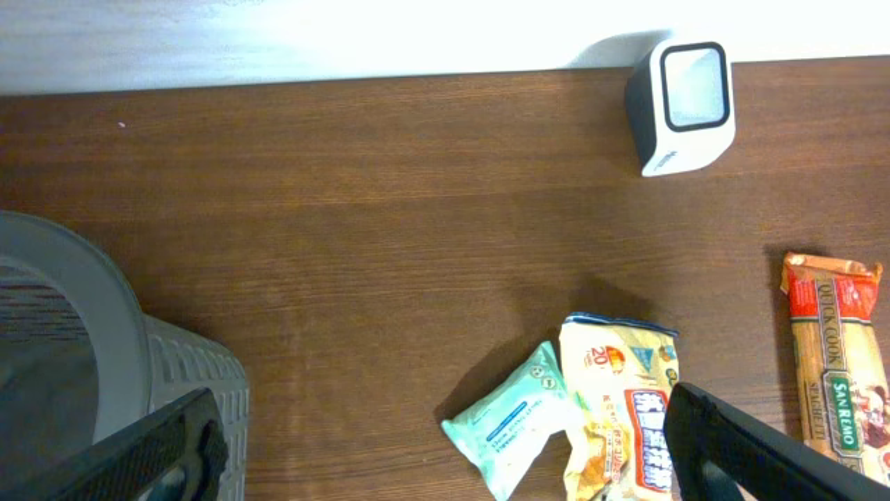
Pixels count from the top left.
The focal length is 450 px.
1. In the photo, does the teal packet appear to the left of the hand? Answer yes or no.
No.
2. After a 43 cm push forward along its pointing axis, is the end effector still shy of the teal packet? Answer yes or no.
No.
3. Which direction, up or down in its own view, must the hand go to point right at the teal packet?
Down.
